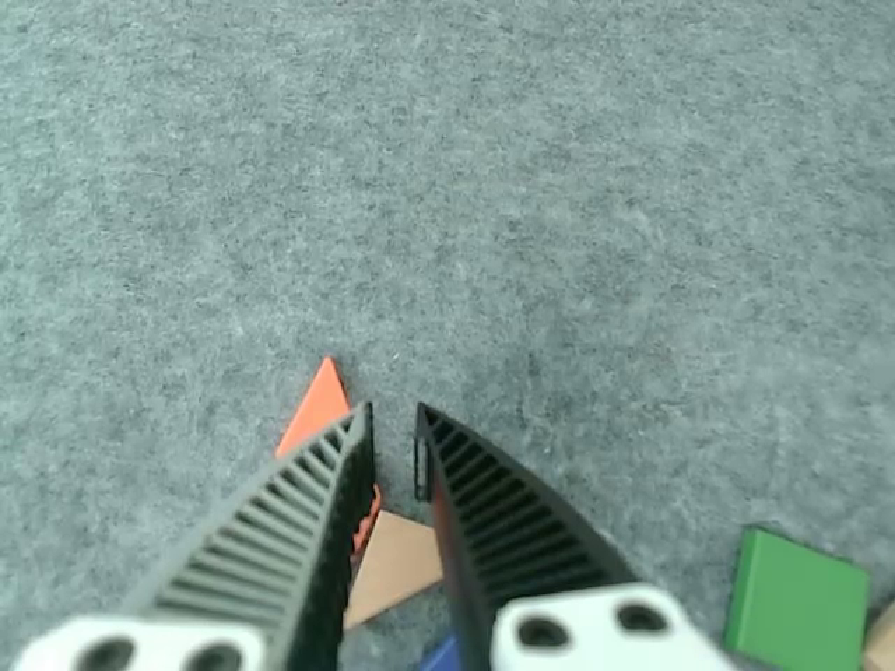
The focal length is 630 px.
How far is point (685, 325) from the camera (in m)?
0.224
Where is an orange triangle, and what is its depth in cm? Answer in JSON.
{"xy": [325, 404], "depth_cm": 19.0}
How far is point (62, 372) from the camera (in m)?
0.198
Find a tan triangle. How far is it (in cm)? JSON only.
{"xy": [399, 565], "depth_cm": 17.6}
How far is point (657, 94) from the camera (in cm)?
26.7
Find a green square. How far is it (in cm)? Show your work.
Position in the image: (800, 600)
Edges: (734, 592), (863, 617)
Span in the image = sqrt((863 - 734)^2 + (617 - 592)^2) = 131 px
True span: about 3.7 cm
Distance = focal length * true span / span in the image = 630 * 3.7 / 131 = 17.8 cm
